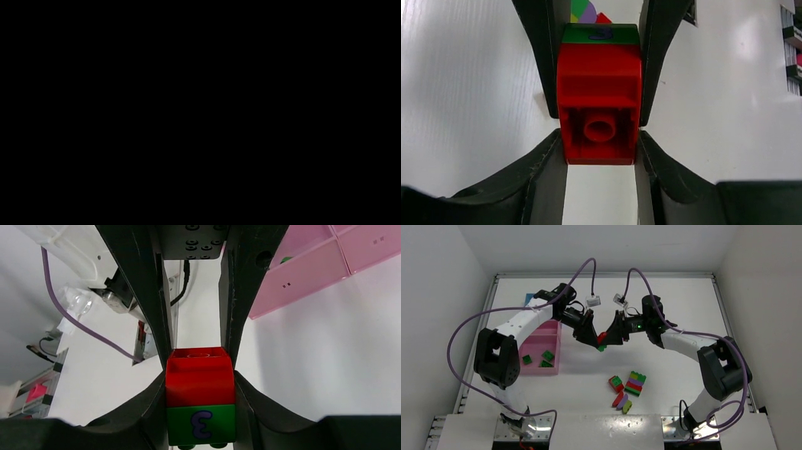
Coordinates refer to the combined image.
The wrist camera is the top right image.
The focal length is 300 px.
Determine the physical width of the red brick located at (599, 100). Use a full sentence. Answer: The red brick located at (599, 100) has a width of 3.2 centimeters.
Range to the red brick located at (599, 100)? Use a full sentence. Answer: The red brick located at (599, 100) lies at roughly 11.7 centimeters from the camera.
